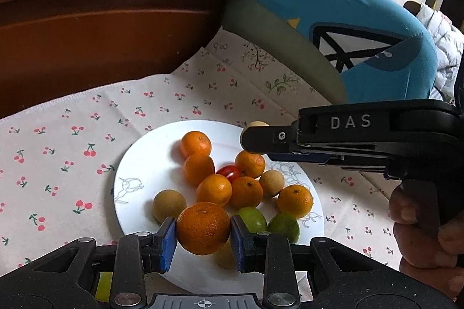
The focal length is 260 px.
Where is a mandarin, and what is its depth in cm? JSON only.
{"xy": [203, 224], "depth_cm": 13.4}
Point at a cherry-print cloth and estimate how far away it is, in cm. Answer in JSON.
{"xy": [25, 185], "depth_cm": 20.1}
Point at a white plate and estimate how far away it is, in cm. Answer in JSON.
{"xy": [148, 169], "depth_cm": 24.4}
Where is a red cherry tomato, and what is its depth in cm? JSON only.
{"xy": [231, 172], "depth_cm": 25.1}
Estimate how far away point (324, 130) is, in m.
0.12
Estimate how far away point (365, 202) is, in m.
0.29
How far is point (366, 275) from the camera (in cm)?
6.2
